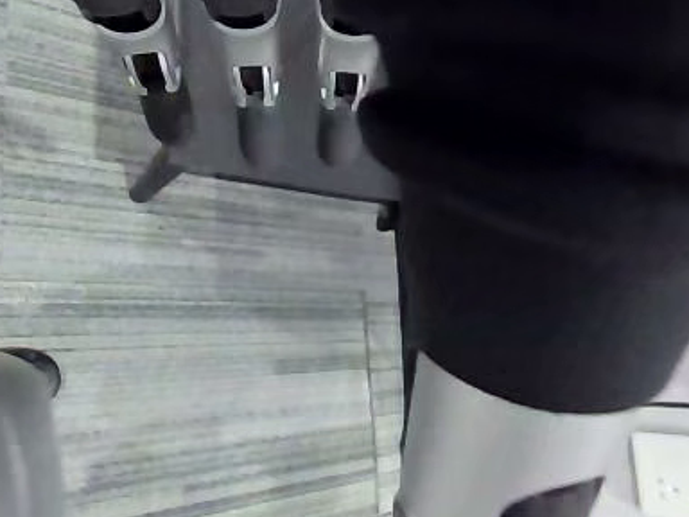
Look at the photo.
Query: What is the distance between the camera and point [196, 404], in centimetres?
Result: 66.0 cm
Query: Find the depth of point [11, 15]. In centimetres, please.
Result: 57.5 cm
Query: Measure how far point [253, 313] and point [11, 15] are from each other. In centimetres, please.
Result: 42.7 cm
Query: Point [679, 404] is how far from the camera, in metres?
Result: 0.552 m
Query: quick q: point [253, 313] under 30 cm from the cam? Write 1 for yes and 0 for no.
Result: 0
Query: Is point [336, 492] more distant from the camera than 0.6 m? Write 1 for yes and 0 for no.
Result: 1
